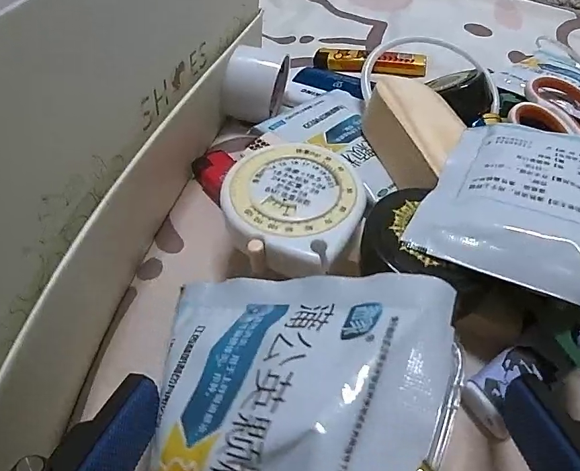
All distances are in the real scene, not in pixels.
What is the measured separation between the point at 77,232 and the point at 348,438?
99 mm

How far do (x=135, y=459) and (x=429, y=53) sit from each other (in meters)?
0.304

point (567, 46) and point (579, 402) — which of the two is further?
point (567, 46)

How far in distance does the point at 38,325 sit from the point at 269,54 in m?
0.176

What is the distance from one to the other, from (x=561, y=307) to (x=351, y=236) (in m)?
0.073

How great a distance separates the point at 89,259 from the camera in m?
0.122

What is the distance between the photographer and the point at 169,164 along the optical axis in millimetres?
170

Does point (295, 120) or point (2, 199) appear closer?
point (2, 199)

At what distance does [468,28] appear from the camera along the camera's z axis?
297mm

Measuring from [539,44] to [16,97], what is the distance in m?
0.343

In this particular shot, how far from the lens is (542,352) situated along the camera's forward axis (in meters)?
0.114

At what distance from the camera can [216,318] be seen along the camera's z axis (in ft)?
0.344

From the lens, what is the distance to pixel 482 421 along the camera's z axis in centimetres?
11.0

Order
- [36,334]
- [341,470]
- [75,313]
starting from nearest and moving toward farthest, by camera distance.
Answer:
[341,470] → [36,334] → [75,313]

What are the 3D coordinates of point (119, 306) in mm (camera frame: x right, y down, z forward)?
(-68, 27, 153)

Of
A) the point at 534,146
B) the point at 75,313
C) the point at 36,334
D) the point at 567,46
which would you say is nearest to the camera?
the point at 36,334

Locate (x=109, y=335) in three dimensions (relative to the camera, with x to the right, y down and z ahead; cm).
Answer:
(-7.0, 3.7, 14.4)

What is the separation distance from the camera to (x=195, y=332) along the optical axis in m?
0.104

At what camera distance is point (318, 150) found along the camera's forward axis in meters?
0.156

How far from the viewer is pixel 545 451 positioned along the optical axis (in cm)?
7.3

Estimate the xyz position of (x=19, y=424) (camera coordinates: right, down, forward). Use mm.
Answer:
(-79, 52, 91)

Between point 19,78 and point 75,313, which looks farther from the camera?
point 75,313

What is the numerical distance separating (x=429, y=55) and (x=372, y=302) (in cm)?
24.6
